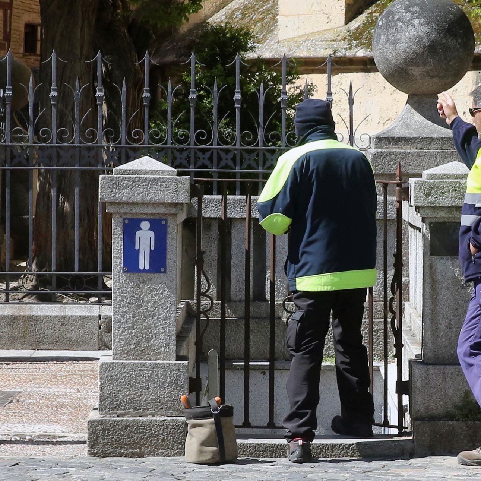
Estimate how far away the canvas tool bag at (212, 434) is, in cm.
929.7
